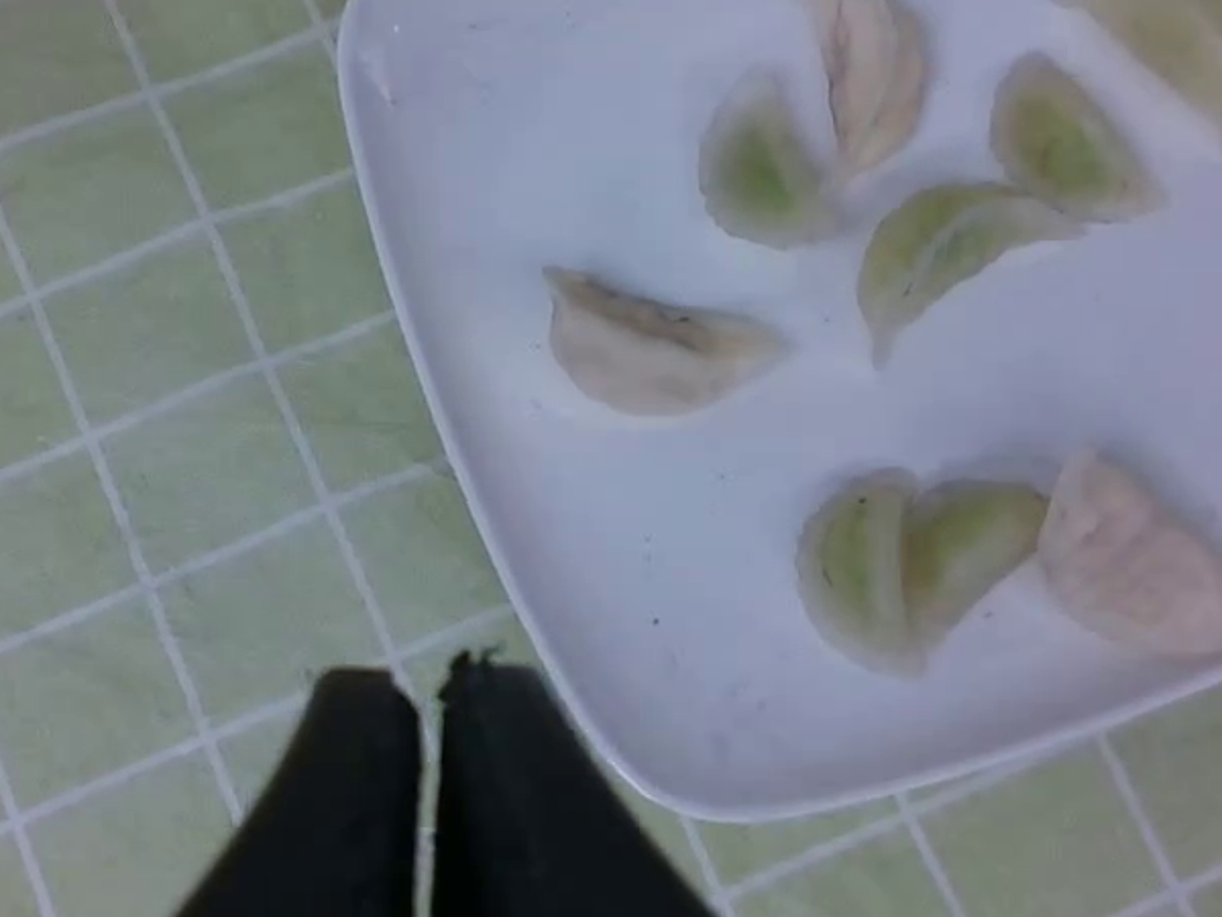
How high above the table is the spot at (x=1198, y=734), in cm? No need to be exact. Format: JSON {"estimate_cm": 0}
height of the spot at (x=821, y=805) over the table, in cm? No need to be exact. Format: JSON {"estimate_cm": 2}
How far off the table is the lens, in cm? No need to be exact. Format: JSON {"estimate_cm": 44}
